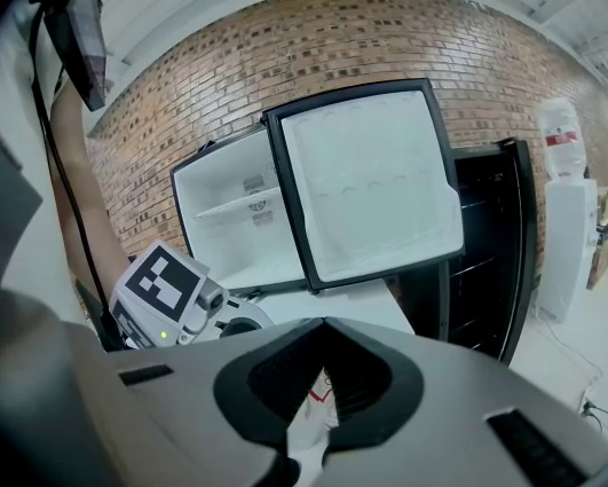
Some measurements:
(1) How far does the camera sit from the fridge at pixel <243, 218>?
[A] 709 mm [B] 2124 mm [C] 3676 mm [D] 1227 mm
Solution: [A]
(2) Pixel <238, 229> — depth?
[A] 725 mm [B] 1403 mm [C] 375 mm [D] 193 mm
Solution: [A]
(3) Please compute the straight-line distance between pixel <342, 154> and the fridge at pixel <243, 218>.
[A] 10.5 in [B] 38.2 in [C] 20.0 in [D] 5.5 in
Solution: [C]
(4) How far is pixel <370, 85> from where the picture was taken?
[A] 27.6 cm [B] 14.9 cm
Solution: [A]
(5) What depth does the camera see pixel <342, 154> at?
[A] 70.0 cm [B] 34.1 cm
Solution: [B]
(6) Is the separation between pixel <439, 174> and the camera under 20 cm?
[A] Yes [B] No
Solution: [B]
